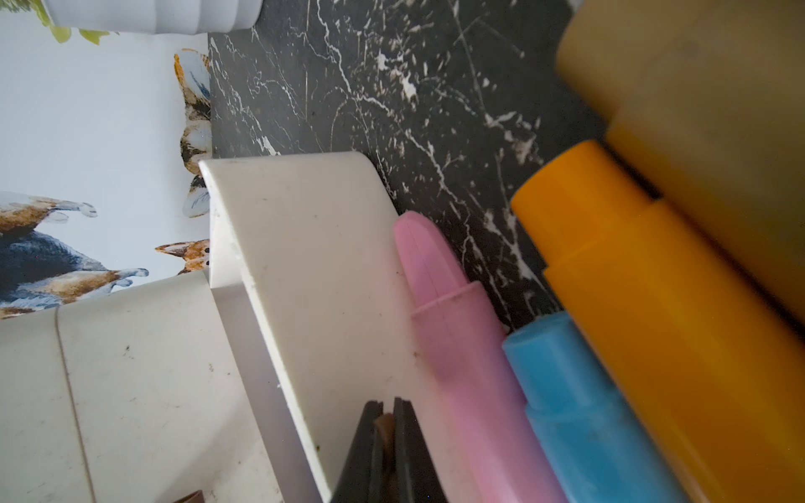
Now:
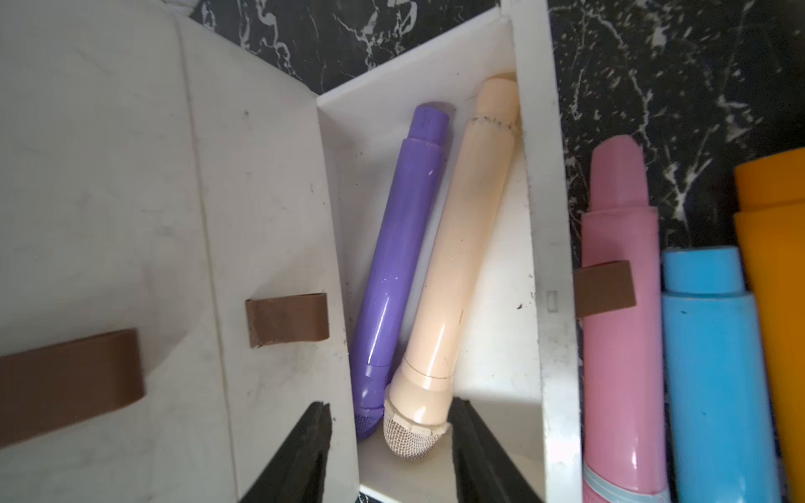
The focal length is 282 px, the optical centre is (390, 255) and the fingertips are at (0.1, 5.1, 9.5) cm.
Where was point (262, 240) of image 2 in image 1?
[157, 454]
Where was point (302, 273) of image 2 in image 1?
[210, 461]
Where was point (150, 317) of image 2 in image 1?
out of view
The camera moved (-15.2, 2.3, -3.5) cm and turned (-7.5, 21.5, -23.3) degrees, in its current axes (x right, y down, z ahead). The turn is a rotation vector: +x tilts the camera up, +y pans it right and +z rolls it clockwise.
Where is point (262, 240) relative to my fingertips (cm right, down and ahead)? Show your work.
In image 1: (157, 454)
Lens distortion: small
Without the rotation = (157, 454) rotated by (7.5, -21.5, 23.3) degrees = (-189, 319)
Disparity in x = -189 - 262 = -451 px
Pixels from centre = -189 - 390 = -579 px
Depth = (focal length * move right - pixels from centre * move ahead) / disparity = (282 * (-15.2) - (-579) * (-3.5)) / (-451) = (-4286.4 - 2026.5) / (-451) = -6312.9 / (-451) = 14.0 cm
Right of the camera = (x - centre x) * depth / focal length = (262 - 390) * 14.0 / 282 = -6.4 cm
Down from the camera = (y - centre y) * depth / focal length = (240 - 255) * 14.0 / 282 = -0.7 cm
Offset = (right, down, depth) - fingertips = (-6.4, -0.7, 14.0) - (0.1, 5.1, 9.5) = (-6.5, -5.8, 4.5) cm
Is that point where the fingertips would close? no
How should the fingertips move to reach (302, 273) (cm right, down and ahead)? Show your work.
In image 1: (210, 461)
Lens distortion: small
Without the rotation = (210, 461) rotated by (7.5, -21.5, 23.3) degrees = (-71, 348)
Disparity in x = -71 - 302 = -373 px
Pixels from centre = -71 - 390 = -461 px
Depth = (focal length * move right - pixels from centre * move ahead) / disparity = (282 * (-15.2) - (-461) * (-3.5)) / (-373) = (-4286.4 - 1613.5) / (-373) = -5899.9 / (-373) = 15.8 cm
Right of the camera = (x - centre x) * depth / focal length = (302 - 390) * 15.8 / 282 = -4.9 cm
Down from the camera = (y - centre y) * depth / focal length = (273 - 255) * 15.8 / 282 = 1.0 cm
Offset = (right, down, depth) - fingertips = (-4.9, 1.0, 15.8) - (0.1, 5.1, 9.5) = (-5.0, -4.1, 6.3) cm
Is that point where the fingertips would close? no
